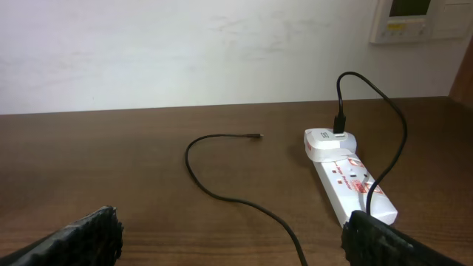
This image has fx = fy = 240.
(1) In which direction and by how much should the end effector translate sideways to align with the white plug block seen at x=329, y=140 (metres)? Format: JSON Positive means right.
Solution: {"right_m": 0.138}
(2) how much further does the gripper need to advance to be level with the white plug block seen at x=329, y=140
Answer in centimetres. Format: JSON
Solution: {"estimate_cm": 24.3}
